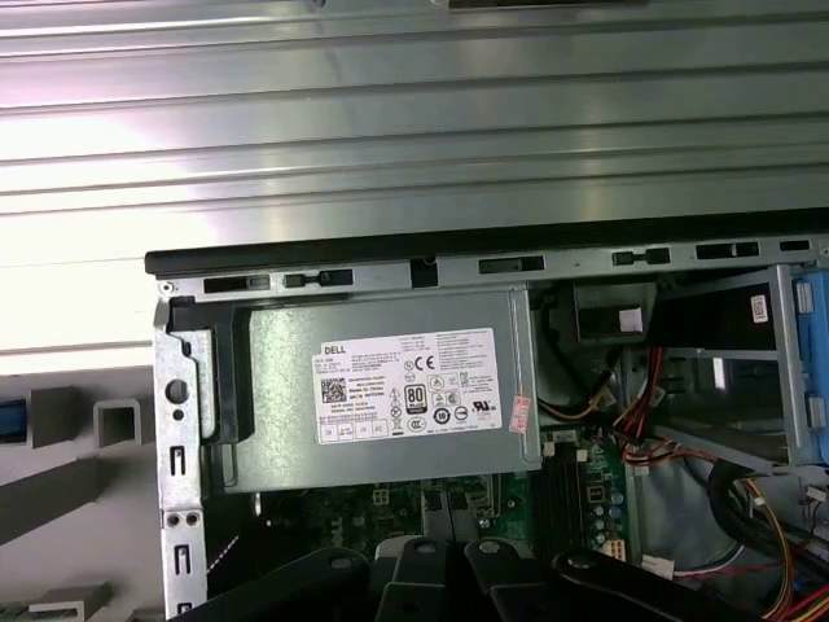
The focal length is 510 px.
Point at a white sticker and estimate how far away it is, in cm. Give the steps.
Position in the image: (430, 382)
Edge pixels: (315, 394), (496, 378)
Size in the image = √((496 − 315)² + (394 − 378)²) = 182 px
True size ≈ 7.6 cm
Depth = focal length × true size / size in the image = 510 × 7.6 / 182 = 21.3 cm
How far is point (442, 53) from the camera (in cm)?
38.7
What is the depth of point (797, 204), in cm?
38.7
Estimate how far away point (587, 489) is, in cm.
35.0
